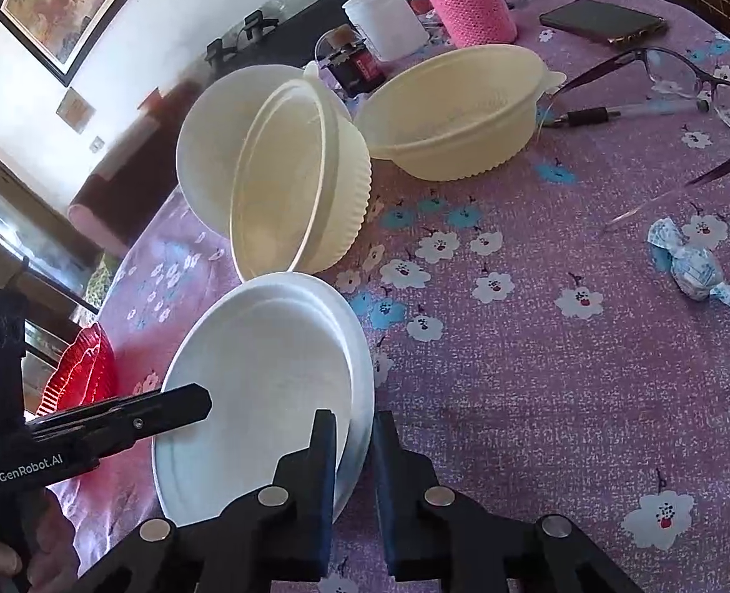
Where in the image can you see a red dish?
(83, 371)

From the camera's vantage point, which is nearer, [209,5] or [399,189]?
[399,189]

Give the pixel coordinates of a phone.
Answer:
(602, 20)

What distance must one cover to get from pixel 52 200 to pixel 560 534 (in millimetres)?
3914

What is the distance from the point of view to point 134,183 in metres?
1.385

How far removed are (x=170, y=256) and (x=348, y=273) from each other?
1.112ft

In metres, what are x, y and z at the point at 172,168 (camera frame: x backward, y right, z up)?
(-1.559, -0.887, 0.614)

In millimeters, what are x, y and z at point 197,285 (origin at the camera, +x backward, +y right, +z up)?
(-361, -168, 13)

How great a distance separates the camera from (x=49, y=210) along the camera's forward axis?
8.322 ft

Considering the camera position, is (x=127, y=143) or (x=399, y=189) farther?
(x=127, y=143)

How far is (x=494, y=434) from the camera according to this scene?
5.48 inches

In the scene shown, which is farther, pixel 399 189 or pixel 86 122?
pixel 86 122

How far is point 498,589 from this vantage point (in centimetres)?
4.8

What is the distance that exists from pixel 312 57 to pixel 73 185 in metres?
2.482

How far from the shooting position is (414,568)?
0.062 metres

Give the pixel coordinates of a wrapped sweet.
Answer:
[690,264]

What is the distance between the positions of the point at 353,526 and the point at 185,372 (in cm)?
11.8

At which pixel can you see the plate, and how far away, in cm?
(265, 377), 18.1 cm

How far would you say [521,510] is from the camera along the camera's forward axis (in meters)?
0.115

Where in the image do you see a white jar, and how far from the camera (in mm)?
(384, 17), 415 mm

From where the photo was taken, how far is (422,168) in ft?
0.772

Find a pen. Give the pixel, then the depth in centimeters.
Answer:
(633, 112), 19.2 centimeters

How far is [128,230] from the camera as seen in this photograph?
1.359 m
